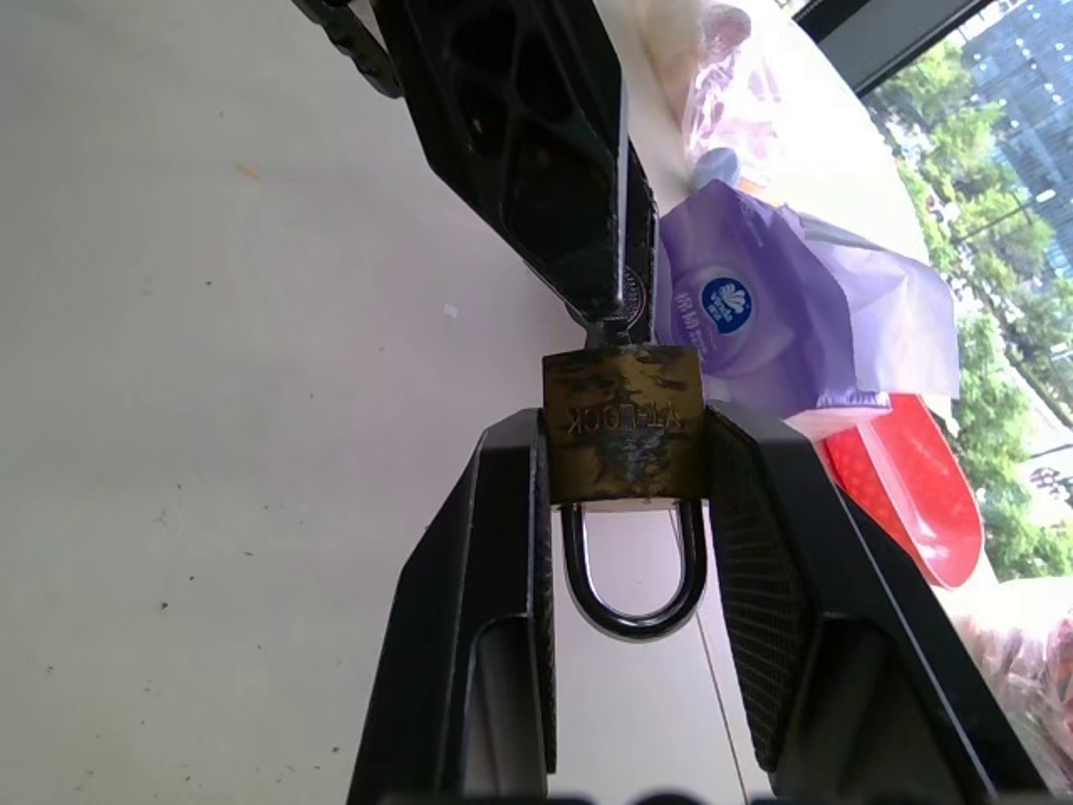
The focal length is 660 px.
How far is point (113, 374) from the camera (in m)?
0.167
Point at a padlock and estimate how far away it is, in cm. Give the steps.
Position in the image: (624, 406)
Edge pixels: (621, 348), (637, 639)
Span in the image = sqrt((637 - 621)**2 + (639 - 348)**2) = 291 px
Real span ~ 4.3 cm
Distance = focal length * real span / span in the image = 660 * 4.3 / 291 = 9.8 cm
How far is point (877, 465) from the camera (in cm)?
40.3
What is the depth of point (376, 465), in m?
0.208
